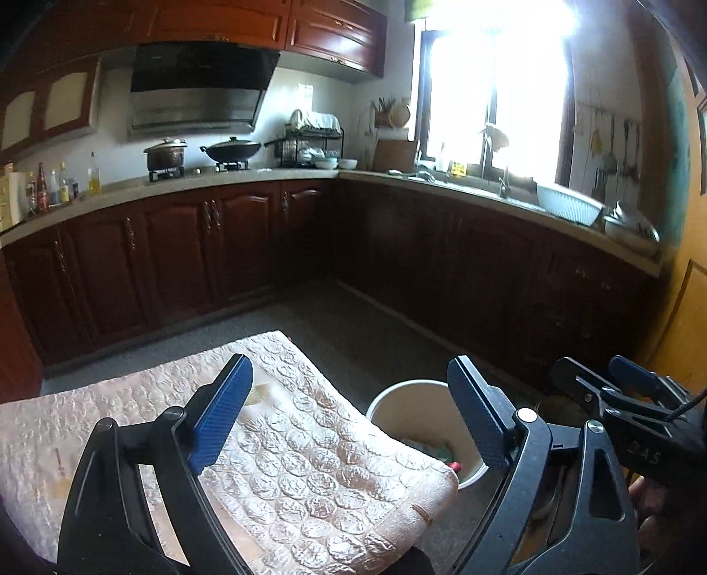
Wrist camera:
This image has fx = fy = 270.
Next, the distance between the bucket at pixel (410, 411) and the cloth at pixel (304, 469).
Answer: 1.2 feet
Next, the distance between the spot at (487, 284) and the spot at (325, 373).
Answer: 2.7 feet
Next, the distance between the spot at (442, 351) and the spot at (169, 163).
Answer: 5.8 feet
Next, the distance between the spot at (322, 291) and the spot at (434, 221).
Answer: 3.1 feet
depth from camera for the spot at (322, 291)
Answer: 6.2 feet
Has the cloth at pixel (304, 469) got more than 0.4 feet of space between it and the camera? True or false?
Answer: true
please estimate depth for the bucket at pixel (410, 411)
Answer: 1.9 feet
